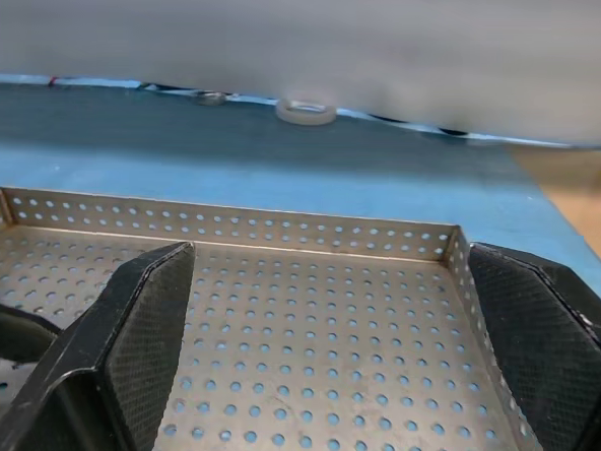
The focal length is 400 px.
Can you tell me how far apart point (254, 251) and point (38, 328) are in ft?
0.570

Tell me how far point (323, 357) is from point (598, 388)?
20.4 cm

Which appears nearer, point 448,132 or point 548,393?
point 548,393

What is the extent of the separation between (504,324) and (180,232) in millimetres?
297

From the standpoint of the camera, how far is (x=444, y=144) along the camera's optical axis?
55.3 centimetres

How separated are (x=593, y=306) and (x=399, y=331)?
0.220 m

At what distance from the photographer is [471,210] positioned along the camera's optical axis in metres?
0.419

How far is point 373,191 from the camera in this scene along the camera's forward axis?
437 millimetres

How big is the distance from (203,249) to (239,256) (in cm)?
3.2

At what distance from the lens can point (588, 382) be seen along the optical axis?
0.207 feet

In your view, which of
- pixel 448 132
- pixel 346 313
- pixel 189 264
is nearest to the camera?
pixel 189 264

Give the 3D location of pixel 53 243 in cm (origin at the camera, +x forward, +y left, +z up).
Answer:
(33.1, 20.9, -1.5)

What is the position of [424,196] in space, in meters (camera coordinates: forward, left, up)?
(0.436, -0.134, 0.031)

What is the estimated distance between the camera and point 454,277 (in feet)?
1.077

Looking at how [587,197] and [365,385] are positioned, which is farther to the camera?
[587,197]

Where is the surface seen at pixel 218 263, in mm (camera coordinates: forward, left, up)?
(323, 66, -31)

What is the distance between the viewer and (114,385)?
0.060m

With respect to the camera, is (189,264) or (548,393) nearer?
(548,393)

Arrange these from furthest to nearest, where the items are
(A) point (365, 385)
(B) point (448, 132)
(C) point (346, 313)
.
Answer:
(B) point (448, 132) → (C) point (346, 313) → (A) point (365, 385)

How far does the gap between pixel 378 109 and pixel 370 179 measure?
20.4cm

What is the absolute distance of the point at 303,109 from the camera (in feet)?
1.997

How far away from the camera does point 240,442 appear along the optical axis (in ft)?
0.683

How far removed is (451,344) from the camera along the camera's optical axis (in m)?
0.272
